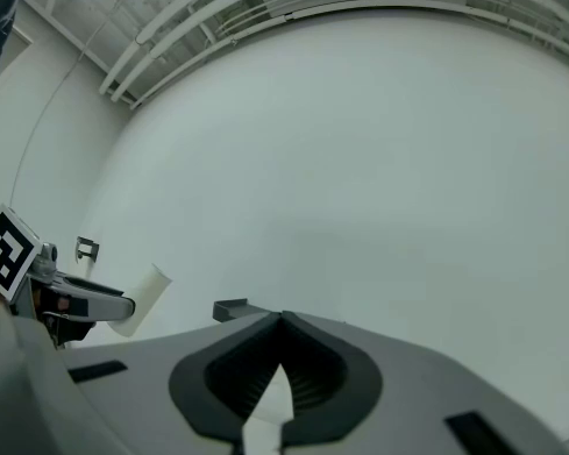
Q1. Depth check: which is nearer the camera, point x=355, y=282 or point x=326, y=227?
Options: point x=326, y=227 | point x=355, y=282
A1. point x=355, y=282

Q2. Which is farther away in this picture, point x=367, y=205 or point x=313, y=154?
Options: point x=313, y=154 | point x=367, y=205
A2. point x=313, y=154

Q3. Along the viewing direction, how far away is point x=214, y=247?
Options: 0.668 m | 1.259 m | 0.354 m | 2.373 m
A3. 0.354 m

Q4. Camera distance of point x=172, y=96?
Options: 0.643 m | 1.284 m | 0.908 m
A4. 0.908 m

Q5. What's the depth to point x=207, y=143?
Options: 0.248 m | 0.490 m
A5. 0.490 m

